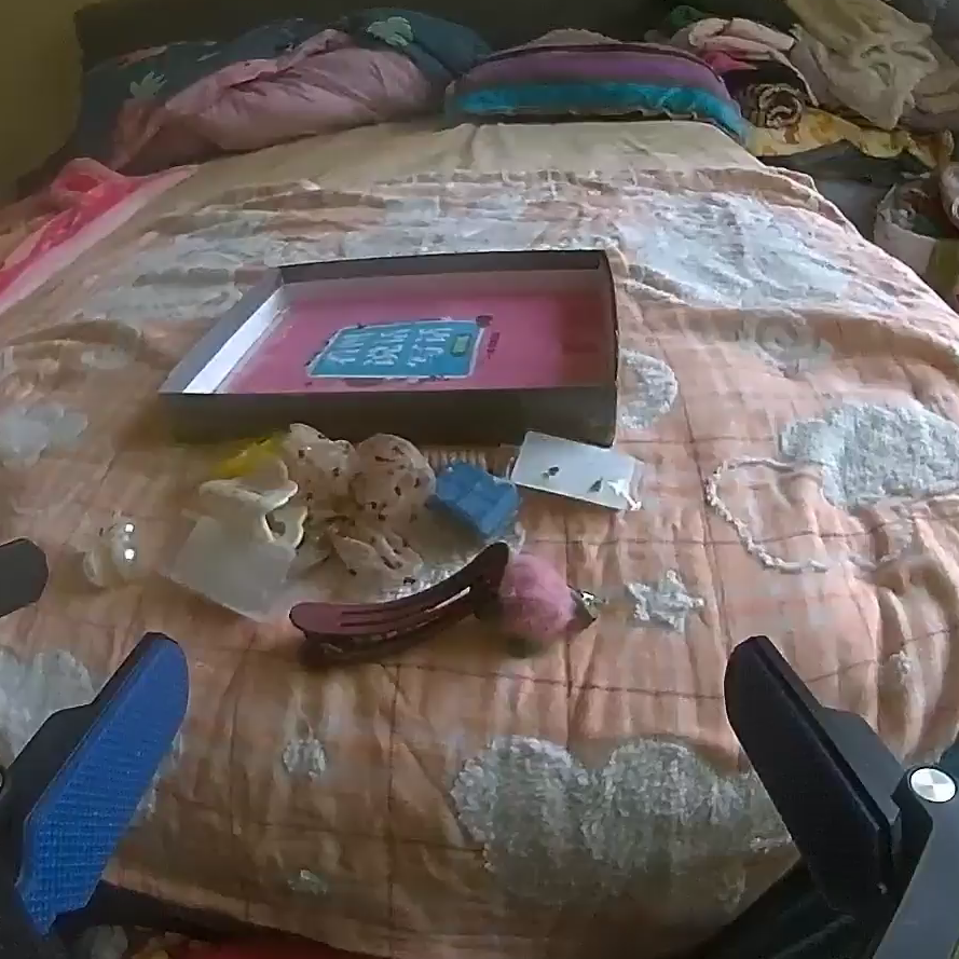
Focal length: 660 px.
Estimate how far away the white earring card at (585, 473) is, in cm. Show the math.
Actual size ≈ 6.8 cm
Endpoints: (516, 455), (635, 486)
Size in the image = sqrt((635 - 516)^2 + (486 - 455)^2) = 123 px
Depth = focal length * actual size / size in the image = 660 * 6.8 / 123 = 36.5 cm
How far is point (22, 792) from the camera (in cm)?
6.4
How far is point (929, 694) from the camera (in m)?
0.236
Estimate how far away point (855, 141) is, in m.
1.411
